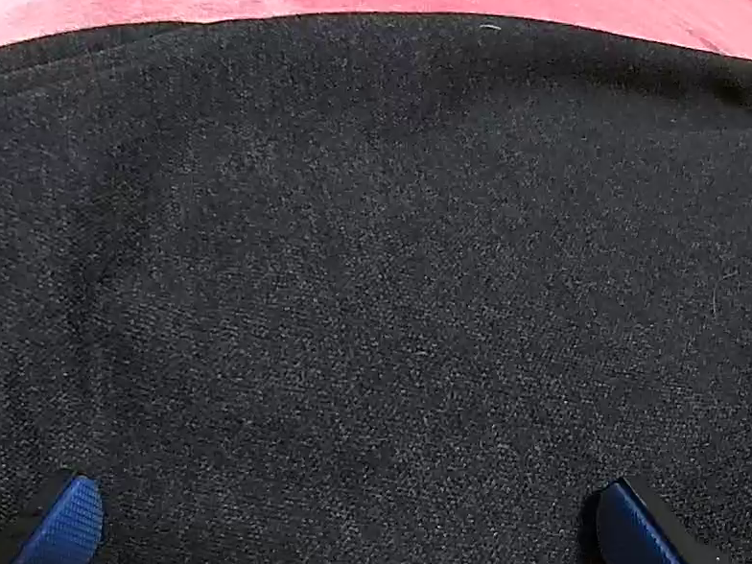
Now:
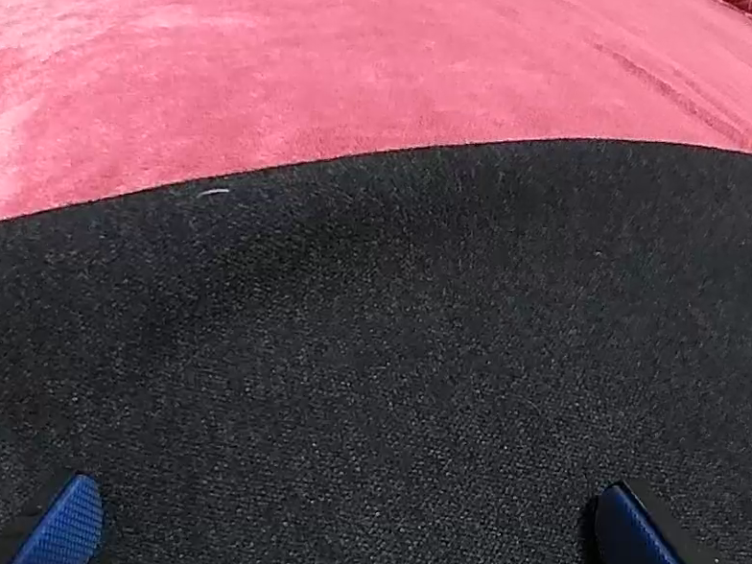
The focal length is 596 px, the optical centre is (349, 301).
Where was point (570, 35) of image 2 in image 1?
[666, 19]
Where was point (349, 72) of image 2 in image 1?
[525, 12]
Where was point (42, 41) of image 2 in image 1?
out of view
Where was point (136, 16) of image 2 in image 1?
out of view
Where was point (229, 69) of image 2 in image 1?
out of view
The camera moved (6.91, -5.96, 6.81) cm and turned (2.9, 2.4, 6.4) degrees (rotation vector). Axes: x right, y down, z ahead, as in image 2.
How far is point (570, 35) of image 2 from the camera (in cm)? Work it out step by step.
Same point in image 1: (666, 19)
Lens distortion: too large to triangulate
Depth by eye ~ 35.5 cm
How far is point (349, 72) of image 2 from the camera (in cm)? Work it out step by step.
Same point in image 1: (525, 12)
Lens distortion: too large to triangulate
Depth by eye ~ 24.1 cm
